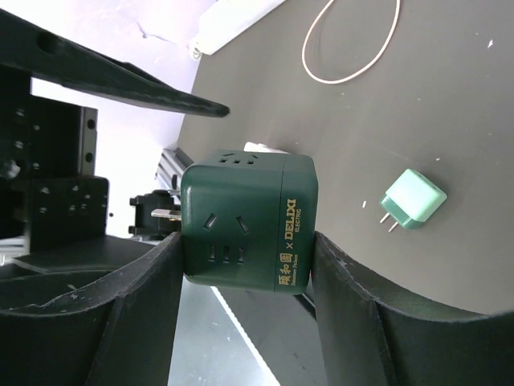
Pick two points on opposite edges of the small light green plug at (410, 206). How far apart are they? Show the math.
Real size ~ 4.4 cm
Opposite edges: (390, 187), (425, 220)
Apparent size = sqrt((425 - 390)**2 + (220 - 187)**2) = 48 px
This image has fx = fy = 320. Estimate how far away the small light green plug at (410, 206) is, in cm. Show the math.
Distance = focal length * real size / apparent size = 320 * 4.4 / 48 = 29.3 cm
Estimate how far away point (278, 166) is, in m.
0.14
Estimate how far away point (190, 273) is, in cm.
13.8
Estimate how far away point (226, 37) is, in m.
0.61
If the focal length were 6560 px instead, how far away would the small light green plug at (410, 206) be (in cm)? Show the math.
Distance = focal length * real size / apparent size = 6560 * 4.4 / 48 = 601.3 cm
